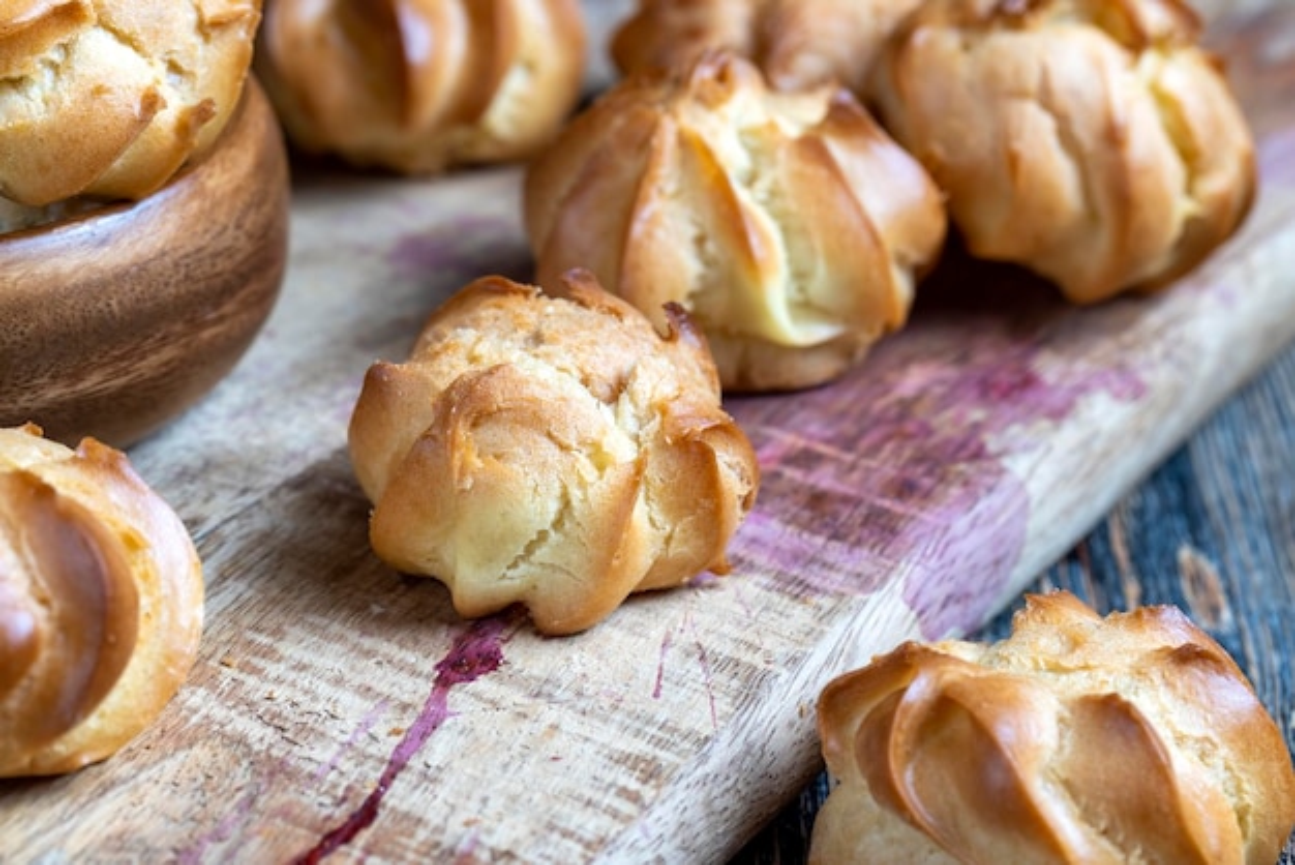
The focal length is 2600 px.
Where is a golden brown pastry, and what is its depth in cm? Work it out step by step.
Position in the image: (741, 218)
Edge pixels: (543, 156), (919, 272)
Apparent size = sqrt((919 - 543)**2 + (272 - 156)**2) = 393 px
Actual size ~ 5.1 cm
Distance = focal length * actual size / apparent size = 2600 * 5.1 / 393 = 33.7 cm
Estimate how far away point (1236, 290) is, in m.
0.373
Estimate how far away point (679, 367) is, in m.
0.307
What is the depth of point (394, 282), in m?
0.374
